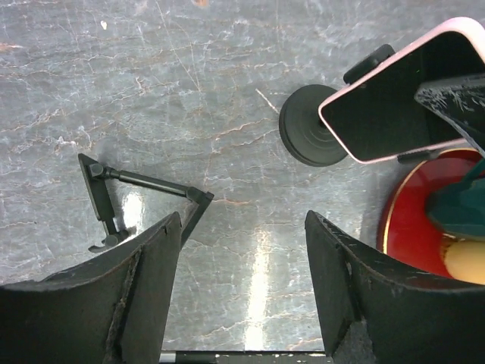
Taken left-right from the claw, the black round-based stand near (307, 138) is located 3.2 inches right.
To be level with the pink phone near (374, 117), the gripper must still advance 4.6 inches.
Measured against the claw, the glossy red round tray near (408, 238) lies right.
Along the gripper's pointing direction, the black round-based stand lies ahead of the fingertips by 8.4 inches.
The distance separating the pink-cased phone near (467, 26) from the fingertips is 6.1 inches.
